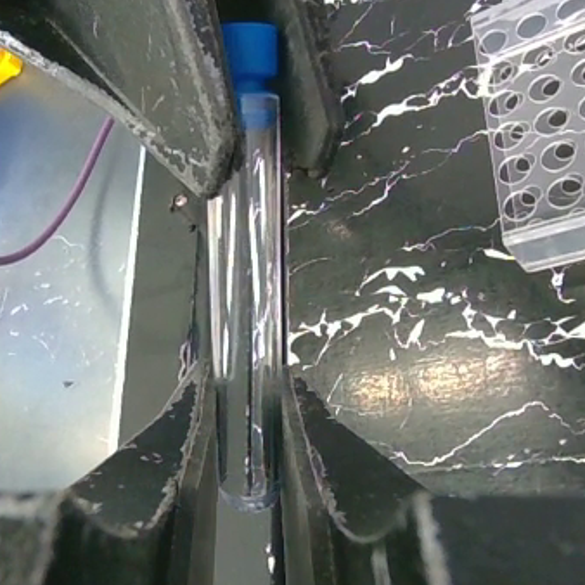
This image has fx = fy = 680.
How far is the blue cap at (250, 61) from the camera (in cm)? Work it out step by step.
Actual size ≈ 1.1 cm
Endpoints: (250, 23), (250, 92)
Size in the image = 92 - 23 = 69 px
Distance from the camera = focal length · actual size / size in the image = 680 · 1.1 / 69 = 10.8 cm
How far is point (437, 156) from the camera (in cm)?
37.1
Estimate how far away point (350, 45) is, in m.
0.443
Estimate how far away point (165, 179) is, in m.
0.503
